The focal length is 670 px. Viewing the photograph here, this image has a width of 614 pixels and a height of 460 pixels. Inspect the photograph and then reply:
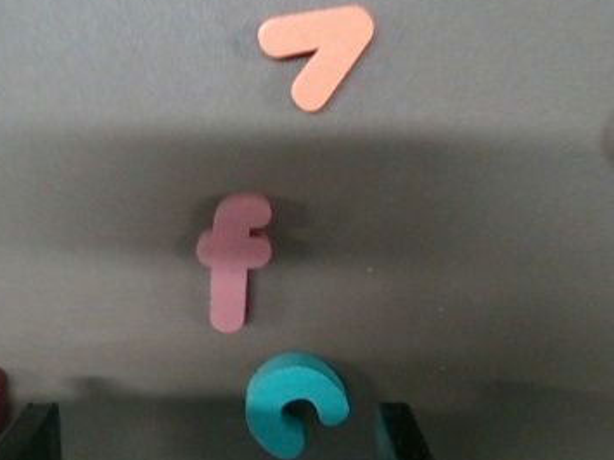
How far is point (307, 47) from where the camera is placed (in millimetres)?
147

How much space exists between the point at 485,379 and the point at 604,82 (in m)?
0.08

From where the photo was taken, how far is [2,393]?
0.548 ft

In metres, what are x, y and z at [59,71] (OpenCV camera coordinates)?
(-0.058, -0.037, 0.150)

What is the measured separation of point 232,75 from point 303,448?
9.7 centimetres

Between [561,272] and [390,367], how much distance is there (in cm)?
4.9

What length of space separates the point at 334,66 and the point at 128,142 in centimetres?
5.2

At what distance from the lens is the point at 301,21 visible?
0.476 feet

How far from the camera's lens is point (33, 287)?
16.3 centimetres

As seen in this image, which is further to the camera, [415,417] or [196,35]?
[415,417]

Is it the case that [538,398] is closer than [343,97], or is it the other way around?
[343,97]

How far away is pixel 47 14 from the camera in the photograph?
147mm

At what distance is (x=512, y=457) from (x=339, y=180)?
87 mm

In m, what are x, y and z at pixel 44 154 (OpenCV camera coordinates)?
(-0.063, -0.018, 0.155)

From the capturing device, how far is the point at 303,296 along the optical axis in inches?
6.64

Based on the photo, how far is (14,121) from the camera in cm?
15.2

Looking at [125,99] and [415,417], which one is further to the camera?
[415,417]

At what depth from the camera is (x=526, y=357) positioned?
0.582 feet

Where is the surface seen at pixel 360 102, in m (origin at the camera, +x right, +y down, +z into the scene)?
(0.013, -0.030, 0.158)

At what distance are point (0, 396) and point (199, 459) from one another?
0.174ft

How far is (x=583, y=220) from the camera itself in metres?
0.17
